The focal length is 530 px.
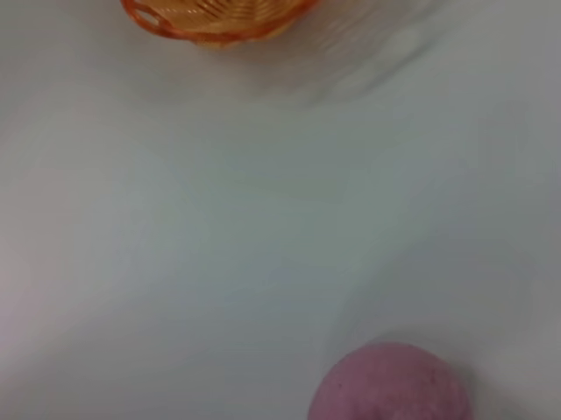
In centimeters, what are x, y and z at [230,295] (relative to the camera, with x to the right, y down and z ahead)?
(-3.1, 4.7, 29.7)

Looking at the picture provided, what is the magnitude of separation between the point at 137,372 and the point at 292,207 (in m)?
0.128

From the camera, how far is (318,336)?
28.2 centimetres

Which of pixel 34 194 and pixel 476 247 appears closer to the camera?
pixel 476 247

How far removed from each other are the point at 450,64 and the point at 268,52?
0.345 ft

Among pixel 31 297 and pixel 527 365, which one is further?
pixel 31 297

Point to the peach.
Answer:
(390,385)

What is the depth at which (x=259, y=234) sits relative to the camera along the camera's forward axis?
0.300 m

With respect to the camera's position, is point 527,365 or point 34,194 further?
point 34,194

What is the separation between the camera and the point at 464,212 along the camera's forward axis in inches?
10.88

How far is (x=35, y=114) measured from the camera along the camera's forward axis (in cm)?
36.0

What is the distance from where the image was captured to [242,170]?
0.317 m

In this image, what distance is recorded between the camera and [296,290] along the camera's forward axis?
28.9cm

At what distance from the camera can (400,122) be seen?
0.965 feet

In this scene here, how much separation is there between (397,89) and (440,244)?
90mm

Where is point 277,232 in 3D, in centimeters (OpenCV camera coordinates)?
(-0.5, 1.2, 29.8)

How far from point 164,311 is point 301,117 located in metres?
0.138

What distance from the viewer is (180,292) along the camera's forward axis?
12.00 inches
